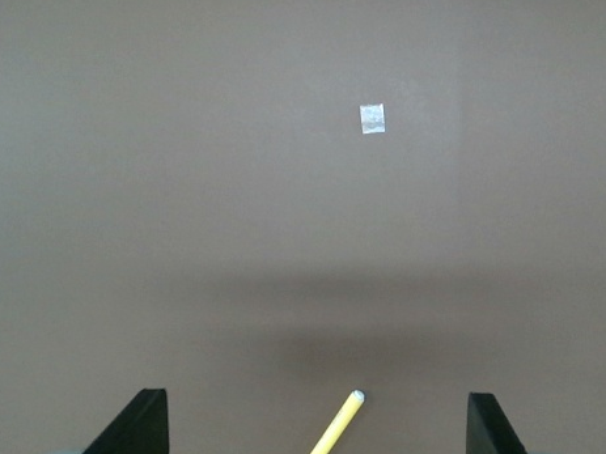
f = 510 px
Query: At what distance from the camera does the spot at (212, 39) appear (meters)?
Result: 0.537 m
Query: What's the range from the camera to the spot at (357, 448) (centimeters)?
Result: 56.0 cm
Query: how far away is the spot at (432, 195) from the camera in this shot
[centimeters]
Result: 52.3 cm
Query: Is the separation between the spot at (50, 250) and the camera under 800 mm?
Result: yes
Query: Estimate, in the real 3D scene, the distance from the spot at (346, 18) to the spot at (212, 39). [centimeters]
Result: 14.2 cm
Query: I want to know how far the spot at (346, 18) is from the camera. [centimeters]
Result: 51.7 cm
